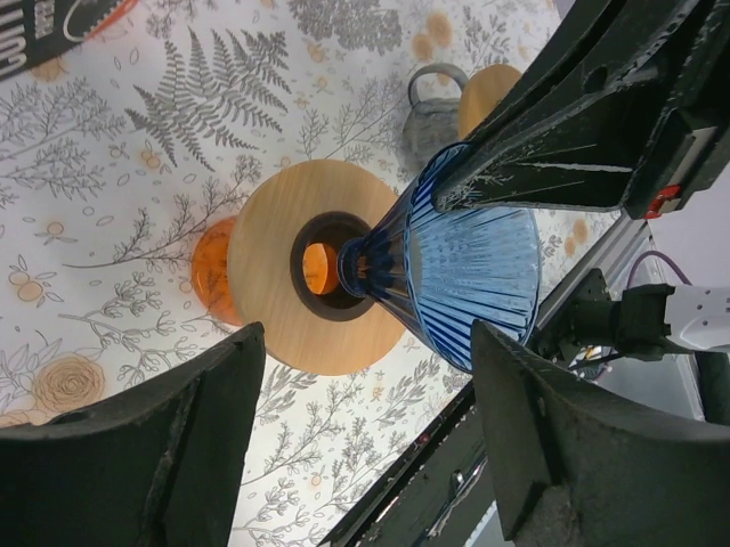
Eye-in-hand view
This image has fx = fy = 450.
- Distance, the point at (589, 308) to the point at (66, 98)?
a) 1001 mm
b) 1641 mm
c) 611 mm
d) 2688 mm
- c
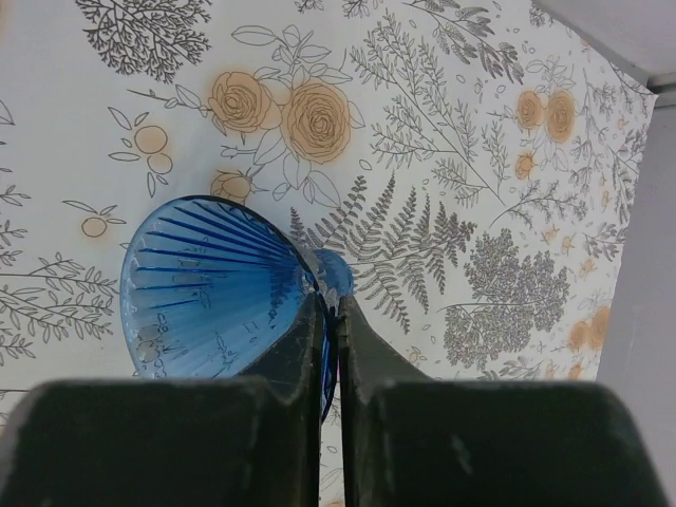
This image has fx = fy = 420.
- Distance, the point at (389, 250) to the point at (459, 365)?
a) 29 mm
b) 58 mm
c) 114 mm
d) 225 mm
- c
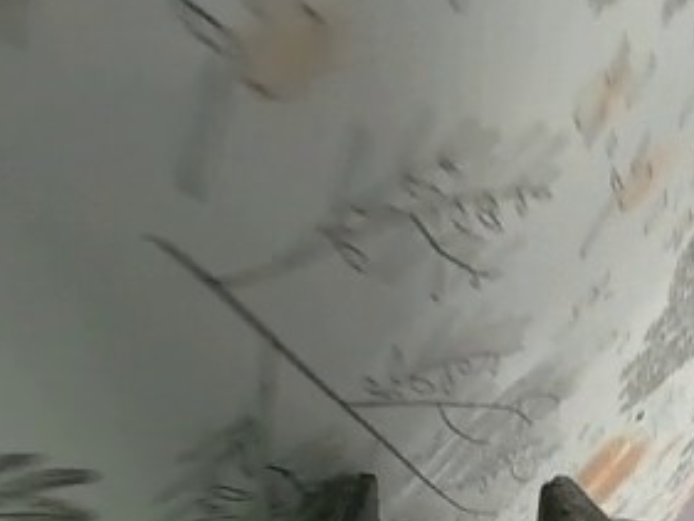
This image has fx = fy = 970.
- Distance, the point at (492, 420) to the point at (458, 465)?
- 11 mm
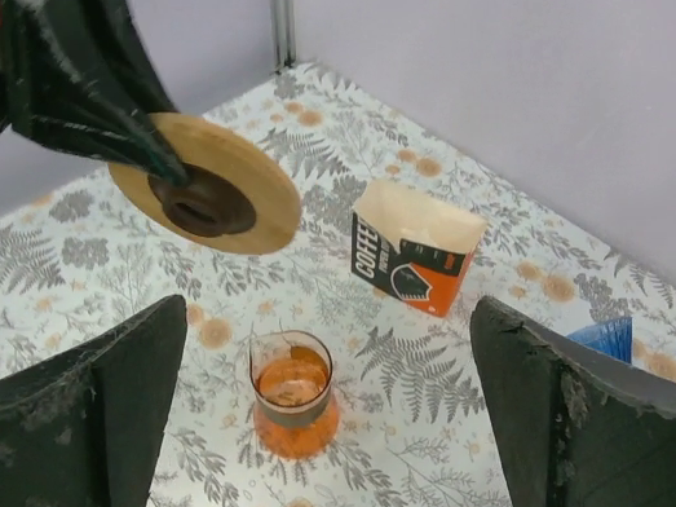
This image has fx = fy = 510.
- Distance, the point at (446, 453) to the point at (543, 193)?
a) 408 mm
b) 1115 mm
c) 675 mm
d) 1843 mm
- a
